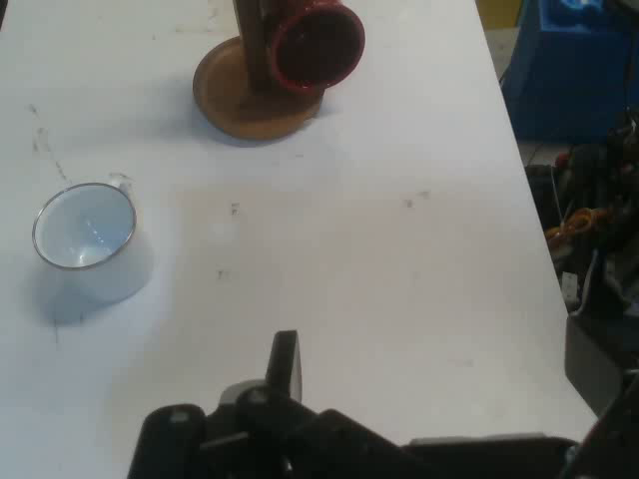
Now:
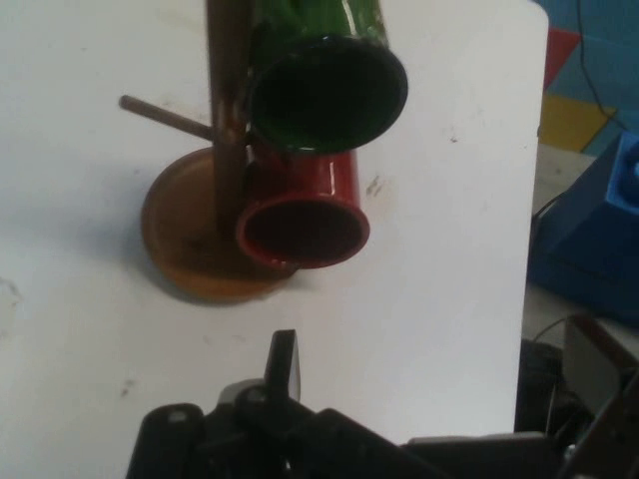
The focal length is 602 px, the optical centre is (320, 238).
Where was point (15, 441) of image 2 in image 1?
[168, 262]
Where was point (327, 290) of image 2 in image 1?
[348, 109]
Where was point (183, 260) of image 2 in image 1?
[236, 117]
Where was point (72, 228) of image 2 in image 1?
[147, 127]
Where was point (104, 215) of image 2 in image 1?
[166, 112]
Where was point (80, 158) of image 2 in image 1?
[131, 83]
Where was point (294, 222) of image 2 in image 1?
[307, 59]
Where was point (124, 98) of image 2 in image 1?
out of view
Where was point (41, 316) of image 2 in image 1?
[151, 186]
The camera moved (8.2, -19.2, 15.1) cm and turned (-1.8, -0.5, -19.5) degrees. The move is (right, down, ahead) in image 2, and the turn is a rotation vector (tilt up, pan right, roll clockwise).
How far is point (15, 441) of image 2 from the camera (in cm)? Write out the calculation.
In image 1: (168, 262)
Lens distortion: small
Corrected for the turn = (168, 262) rotated by (1.8, 0.5, 19.5) degrees = (177, 192)
Shift in y = 192 - 441 = -249 px
Pixels from centre = 192 - 238 = -46 px
Depth = (focal length * move down - pixels from centre * move ahead) / shift = (602 * (-19.2) - (-46) * 15.1) / (-249) = (-11558.4 - (-694.6)) / (-249) = -10863.8 / (-249) = 43.6 cm
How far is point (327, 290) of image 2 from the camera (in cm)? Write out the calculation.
In image 1: (348, 109)
Lens distortion: small
Corrected for the turn = (348, 109) rotated by (1.8, 0.5, 19.5) degrees = (398, 107)
Shift in y = 107 - 290 = -183 px
Pixels from centre = 107 - 238 = -131 px
Depth = (focal length * move down - pixels from centre * move ahead) / shift = (602 * (-19.2) - (-131) * 15.1) / (-183) = (-11558.4 - (-1978.1)) / (-183) = -9580.3 / (-183) = 52.4 cm
